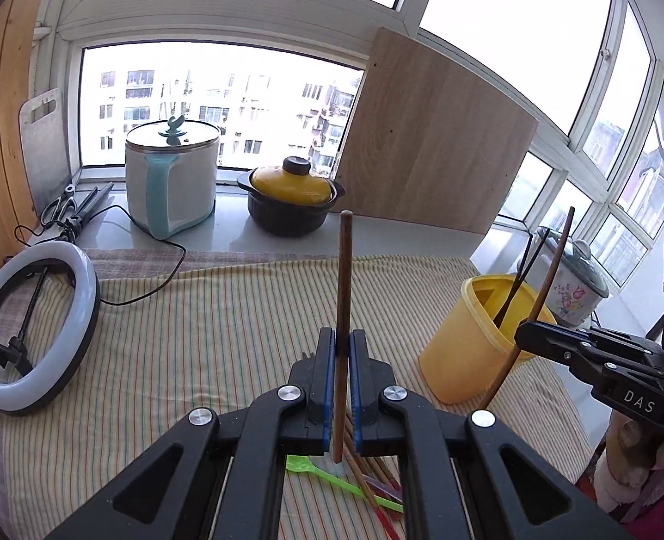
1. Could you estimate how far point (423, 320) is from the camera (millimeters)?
428 mm
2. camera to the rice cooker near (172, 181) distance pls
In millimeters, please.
340 mm
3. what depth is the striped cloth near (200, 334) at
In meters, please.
0.301 m
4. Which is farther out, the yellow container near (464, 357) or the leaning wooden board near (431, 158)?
The leaning wooden board
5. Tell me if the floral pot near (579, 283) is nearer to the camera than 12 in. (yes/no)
No
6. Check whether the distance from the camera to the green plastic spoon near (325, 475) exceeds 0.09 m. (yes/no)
Yes
